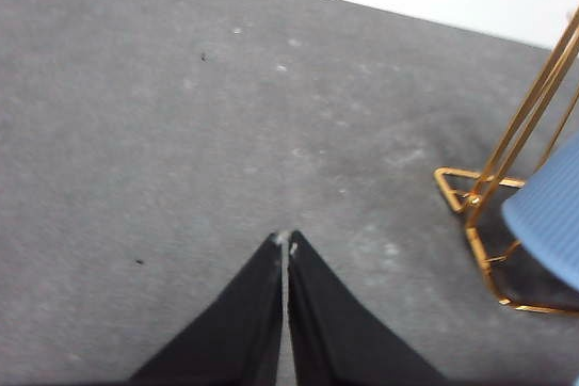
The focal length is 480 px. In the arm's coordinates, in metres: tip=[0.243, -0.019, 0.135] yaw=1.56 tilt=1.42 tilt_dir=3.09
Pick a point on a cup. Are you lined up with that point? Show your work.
Cup: pixel (575, 222)
Where the gripper would land, going straight down: below the image
Gap right in the image ≈ 0.161 m
Gap up in the image ≈ 0.101 m
Image right, in the arm's axes = (cos(yaw), sin(yaw)) = (cos(1.56), sin(1.56)) = (0.011, 1.000)
Image up, in the arm's axes = (-sin(yaw), cos(yaw)) = (-1.000, 0.011)
Move = gap right × image right + gap up × image up = 0.161 × (0.011, 1.000) + 0.101 × (-1.000, 0.011) = (-0.099, 0.162) m
Target = tip + move = (0.243, -0.019) + (-0.099, 0.162) = (0.144, 0.143) m
Distance to move = √((-0.099)² + 0.162²) = 0.190 m
Lined up (within 0.02 m)? 0.190 ≥ 0.02, so no
